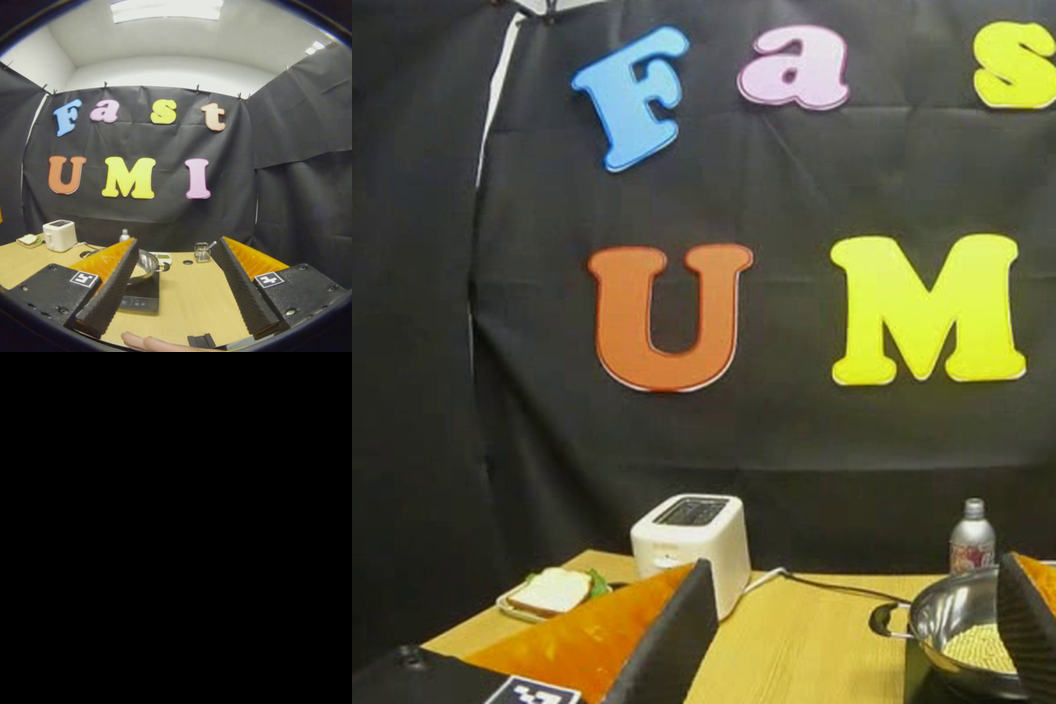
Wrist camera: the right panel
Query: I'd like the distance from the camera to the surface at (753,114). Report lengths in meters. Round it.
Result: About 1.04 meters.
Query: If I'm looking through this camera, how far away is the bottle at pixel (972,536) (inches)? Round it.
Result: About 25 inches.
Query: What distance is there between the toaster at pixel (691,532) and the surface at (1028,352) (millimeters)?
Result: About 663 millimeters.
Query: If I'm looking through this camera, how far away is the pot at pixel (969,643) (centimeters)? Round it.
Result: About 45 centimeters.
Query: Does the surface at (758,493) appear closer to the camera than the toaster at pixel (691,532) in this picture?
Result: No.
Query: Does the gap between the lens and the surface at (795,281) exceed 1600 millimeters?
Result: No.
